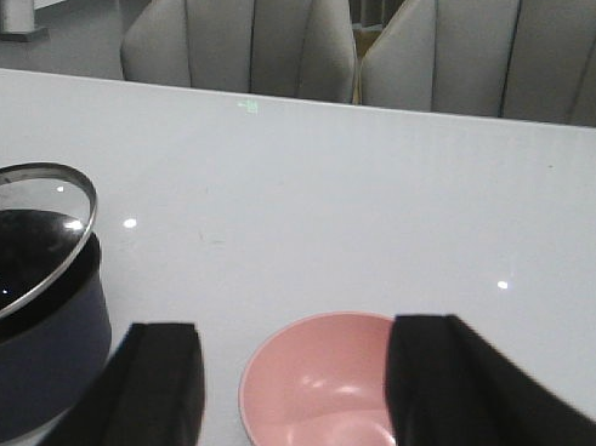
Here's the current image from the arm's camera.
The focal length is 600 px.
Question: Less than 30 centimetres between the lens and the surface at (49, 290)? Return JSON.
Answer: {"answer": false}

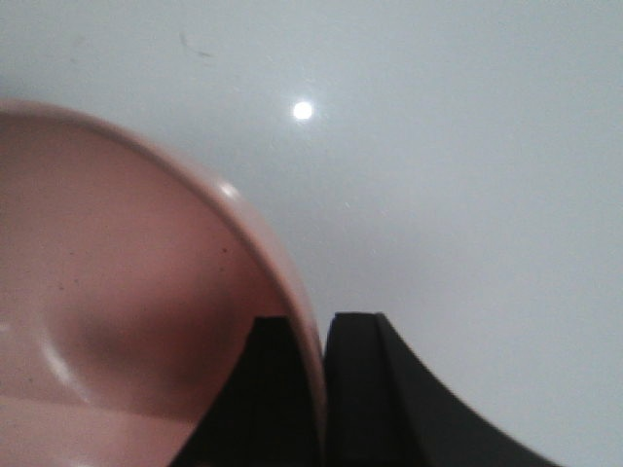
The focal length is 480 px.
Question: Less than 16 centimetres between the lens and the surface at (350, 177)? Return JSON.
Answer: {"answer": false}

